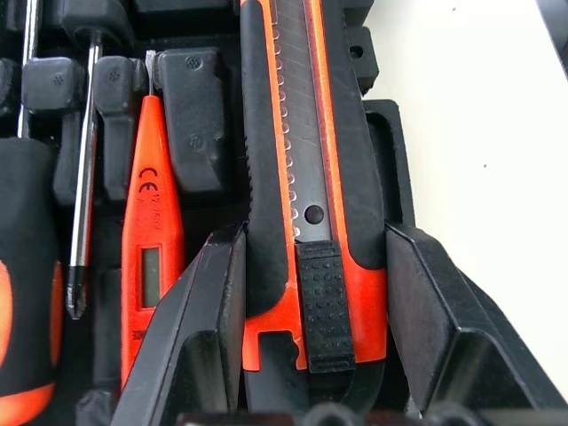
Report the depth value at the tester screwdriver near (152, 222). A rough figure will do. Answer in a sentence.
Answer:
Its depth is about 102 mm.
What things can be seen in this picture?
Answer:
Utility knife, screwdrivers, voltage tester, black tool case, gripper jaws
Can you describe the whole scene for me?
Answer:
A black gripper has its jaws around an orange and black utility knife, above a black molded tool case. Screwdrivers and a slim orange tester sit in the case to the left. A plain white surface lies to the right.
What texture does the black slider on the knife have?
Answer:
Rows of small raised bumps
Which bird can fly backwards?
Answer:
A hummingbird can fly backwards.
